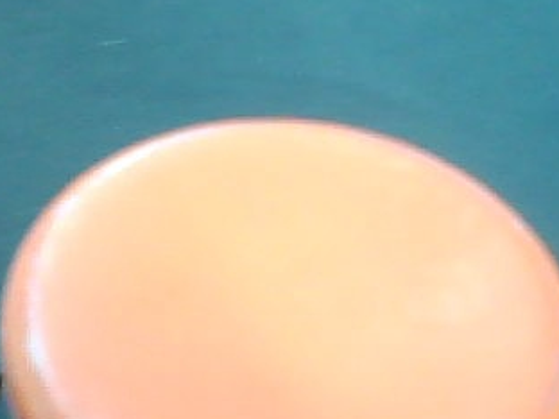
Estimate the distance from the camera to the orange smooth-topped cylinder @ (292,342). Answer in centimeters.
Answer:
7.9 centimeters
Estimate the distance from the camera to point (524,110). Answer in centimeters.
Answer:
63.9 centimeters
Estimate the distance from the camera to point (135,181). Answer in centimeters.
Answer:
9.0 centimeters
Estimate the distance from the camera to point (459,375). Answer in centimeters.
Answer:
7.7 centimeters
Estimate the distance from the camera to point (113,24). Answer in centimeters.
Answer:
69.9 centimeters
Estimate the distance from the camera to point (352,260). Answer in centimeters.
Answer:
8.6 centimeters
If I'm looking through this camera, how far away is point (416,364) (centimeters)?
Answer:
7.8 centimeters
